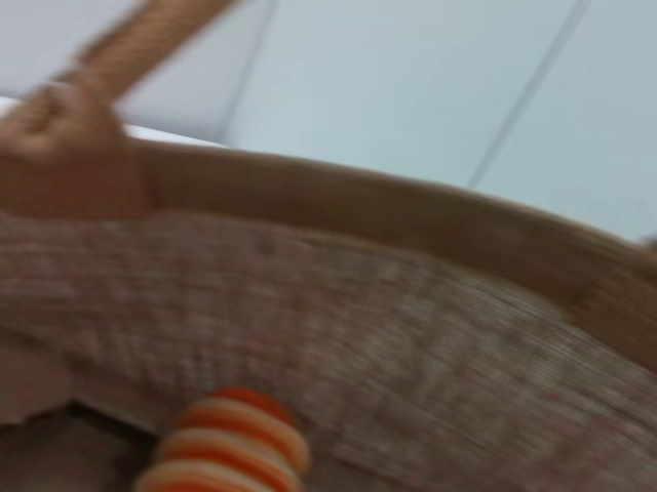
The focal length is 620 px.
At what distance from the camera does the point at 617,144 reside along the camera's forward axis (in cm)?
43.3

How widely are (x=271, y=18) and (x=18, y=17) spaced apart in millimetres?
177

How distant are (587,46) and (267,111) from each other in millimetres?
248

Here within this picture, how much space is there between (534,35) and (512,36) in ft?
0.049

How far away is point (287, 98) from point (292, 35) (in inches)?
1.97

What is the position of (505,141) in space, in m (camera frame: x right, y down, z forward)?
(0.125, -0.077, 0.457)

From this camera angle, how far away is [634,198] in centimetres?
44.8

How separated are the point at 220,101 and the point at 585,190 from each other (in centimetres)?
29.7

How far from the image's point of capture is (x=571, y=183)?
1.487ft

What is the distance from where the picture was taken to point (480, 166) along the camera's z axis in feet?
1.536

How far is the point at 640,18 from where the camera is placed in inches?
16.58

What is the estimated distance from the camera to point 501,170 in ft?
1.521

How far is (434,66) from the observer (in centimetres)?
48.0

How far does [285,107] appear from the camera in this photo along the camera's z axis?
0.517 m

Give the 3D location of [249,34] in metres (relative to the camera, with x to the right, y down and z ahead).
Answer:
(-0.067, -0.168, 0.492)

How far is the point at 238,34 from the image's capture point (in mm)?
490

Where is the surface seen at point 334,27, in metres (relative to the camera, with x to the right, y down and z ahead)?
(-0.001, -0.171, 0.483)

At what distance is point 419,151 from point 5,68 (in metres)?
0.306
